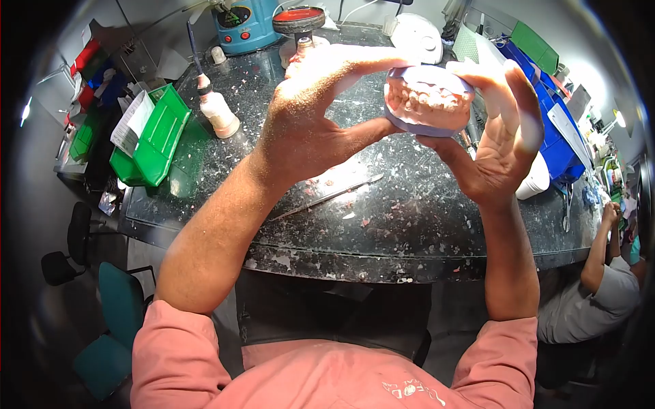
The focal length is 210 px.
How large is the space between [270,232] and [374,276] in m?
0.139

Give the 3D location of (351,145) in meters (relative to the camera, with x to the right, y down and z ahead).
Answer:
(0.014, -0.047, 0.153)

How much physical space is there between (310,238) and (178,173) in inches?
9.86

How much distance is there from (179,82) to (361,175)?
508mm

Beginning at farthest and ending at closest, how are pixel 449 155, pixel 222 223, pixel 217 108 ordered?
pixel 217 108 > pixel 222 223 > pixel 449 155

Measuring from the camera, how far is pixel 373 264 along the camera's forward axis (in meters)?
0.247

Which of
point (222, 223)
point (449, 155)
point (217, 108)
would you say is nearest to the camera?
point (449, 155)

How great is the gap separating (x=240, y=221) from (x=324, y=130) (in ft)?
0.368

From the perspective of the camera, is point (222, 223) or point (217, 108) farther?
point (217, 108)

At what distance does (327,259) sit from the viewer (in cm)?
24.9

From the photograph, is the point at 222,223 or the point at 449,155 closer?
the point at 449,155

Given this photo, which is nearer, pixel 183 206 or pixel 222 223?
pixel 222 223

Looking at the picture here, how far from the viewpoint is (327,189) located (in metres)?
0.271

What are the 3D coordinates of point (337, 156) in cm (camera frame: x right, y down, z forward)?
(0.4, -3.8, 15.4)

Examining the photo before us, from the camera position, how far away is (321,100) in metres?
0.114

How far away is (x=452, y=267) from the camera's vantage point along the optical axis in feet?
0.797

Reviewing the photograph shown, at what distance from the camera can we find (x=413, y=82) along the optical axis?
10.8 centimetres

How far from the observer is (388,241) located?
0.831 feet

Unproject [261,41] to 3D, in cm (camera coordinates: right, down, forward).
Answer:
(-16.1, -37.4, 34.1)

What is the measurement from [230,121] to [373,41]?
1.221 ft

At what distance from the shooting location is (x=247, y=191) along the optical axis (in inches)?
6.83

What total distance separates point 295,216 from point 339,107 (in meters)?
0.186

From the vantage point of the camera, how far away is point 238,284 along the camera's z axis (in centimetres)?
50.4
